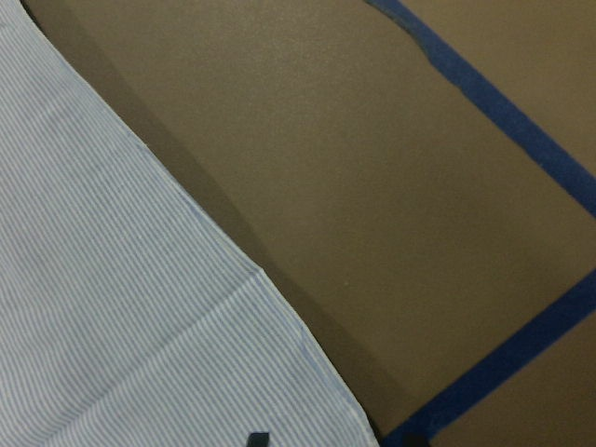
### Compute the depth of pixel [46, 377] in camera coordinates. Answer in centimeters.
around 19.1 cm

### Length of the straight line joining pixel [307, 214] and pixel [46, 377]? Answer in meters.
around 0.138 m

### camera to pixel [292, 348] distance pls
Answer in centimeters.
around 17.0 cm

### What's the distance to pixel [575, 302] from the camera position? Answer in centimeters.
around 14.9 cm

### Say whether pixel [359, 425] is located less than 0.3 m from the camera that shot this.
yes

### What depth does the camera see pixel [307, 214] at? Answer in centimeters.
around 17.8 cm

